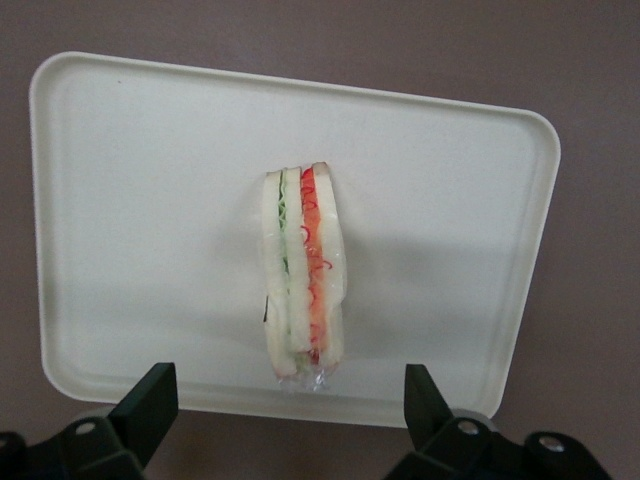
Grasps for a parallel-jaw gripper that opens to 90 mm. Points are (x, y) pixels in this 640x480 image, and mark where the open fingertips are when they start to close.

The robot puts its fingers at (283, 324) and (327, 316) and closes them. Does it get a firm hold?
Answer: No

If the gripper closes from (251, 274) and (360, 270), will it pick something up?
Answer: Yes

